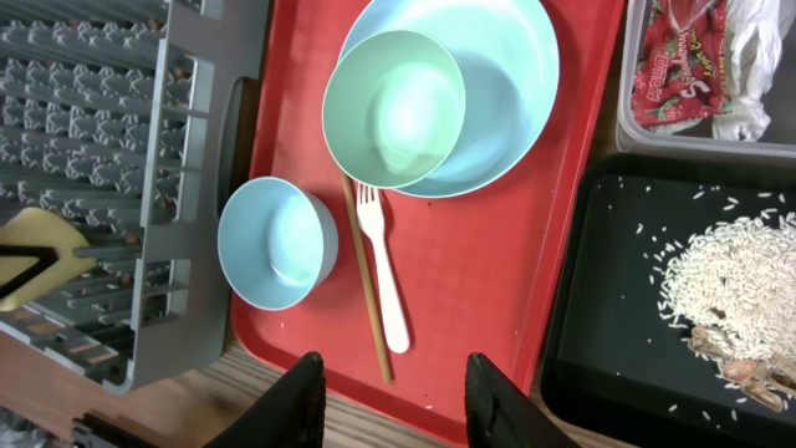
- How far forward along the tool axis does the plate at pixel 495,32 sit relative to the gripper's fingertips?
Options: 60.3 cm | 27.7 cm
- 27.7 cm
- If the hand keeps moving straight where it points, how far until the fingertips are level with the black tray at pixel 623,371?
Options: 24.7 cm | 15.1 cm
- 15.1 cm
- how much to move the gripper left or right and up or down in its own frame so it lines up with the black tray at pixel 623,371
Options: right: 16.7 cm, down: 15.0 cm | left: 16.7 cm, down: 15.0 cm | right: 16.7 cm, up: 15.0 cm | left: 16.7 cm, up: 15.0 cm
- right: 16.7 cm, down: 15.0 cm
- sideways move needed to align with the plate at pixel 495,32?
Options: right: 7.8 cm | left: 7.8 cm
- right: 7.8 cm
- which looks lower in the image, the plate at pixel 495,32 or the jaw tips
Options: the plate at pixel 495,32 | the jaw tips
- the jaw tips
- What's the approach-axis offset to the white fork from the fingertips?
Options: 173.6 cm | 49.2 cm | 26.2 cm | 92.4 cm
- 26.2 cm
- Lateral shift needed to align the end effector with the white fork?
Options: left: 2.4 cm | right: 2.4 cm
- left: 2.4 cm
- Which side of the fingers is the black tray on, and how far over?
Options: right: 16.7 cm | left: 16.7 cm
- right: 16.7 cm
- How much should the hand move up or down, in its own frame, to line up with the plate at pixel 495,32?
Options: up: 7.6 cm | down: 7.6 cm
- up: 7.6 cm
